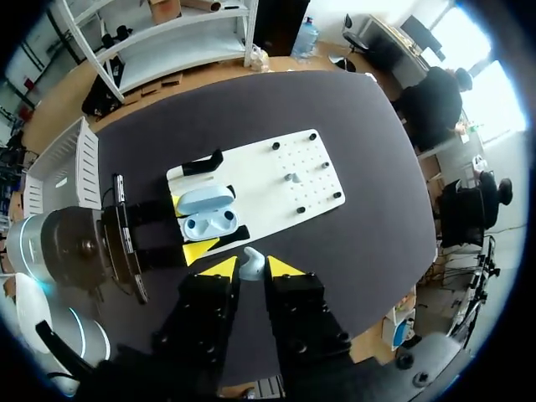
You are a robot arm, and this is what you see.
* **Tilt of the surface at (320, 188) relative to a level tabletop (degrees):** 0
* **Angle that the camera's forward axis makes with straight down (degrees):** 13
